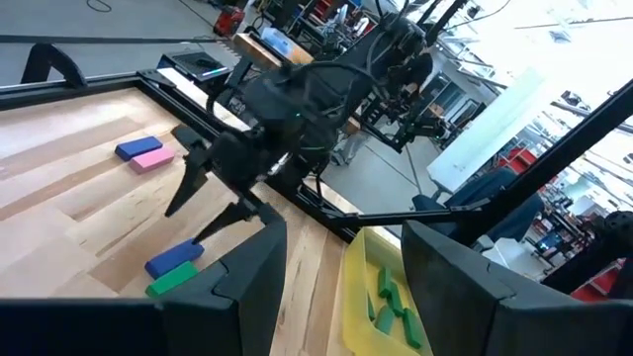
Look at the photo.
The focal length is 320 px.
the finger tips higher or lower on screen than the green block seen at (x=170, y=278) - Higher.
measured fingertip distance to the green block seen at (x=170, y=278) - 34 cm.
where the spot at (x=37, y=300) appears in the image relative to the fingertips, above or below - Below.
